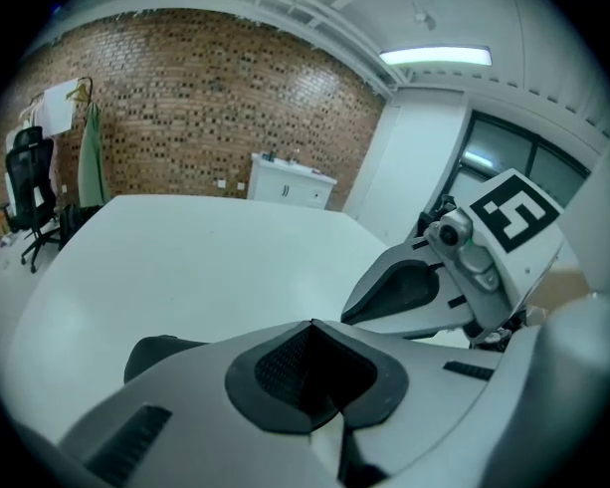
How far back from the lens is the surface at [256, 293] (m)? 0.189m
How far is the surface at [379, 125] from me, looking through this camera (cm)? 191.9cm
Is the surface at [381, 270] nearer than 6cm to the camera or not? no
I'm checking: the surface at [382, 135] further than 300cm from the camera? no
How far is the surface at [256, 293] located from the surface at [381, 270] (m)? 0.155m
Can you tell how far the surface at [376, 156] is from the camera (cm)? 206.0cm
